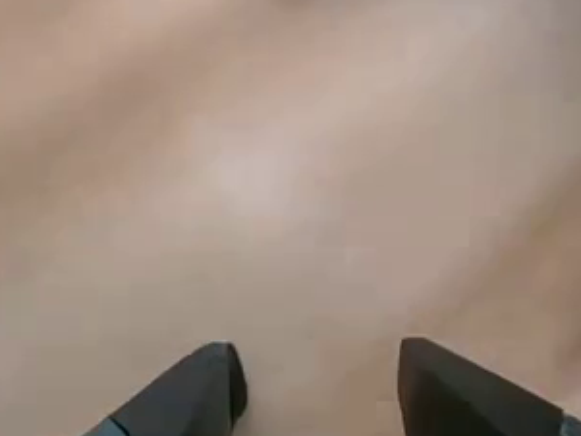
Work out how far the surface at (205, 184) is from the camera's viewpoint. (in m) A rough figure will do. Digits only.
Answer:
0.10
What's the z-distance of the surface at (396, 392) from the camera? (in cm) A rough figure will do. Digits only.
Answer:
12
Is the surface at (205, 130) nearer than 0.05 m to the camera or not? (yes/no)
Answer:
no
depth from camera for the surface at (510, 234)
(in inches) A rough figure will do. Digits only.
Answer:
5
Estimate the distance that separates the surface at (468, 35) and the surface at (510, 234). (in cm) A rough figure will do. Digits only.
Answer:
4
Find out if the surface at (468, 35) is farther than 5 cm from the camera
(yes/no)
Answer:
yes
